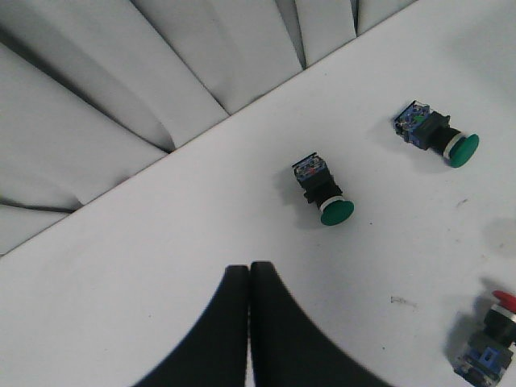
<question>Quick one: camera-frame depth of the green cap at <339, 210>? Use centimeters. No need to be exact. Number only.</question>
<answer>41</answer>
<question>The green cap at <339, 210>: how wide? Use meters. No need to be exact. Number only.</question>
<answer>0.04</answer>
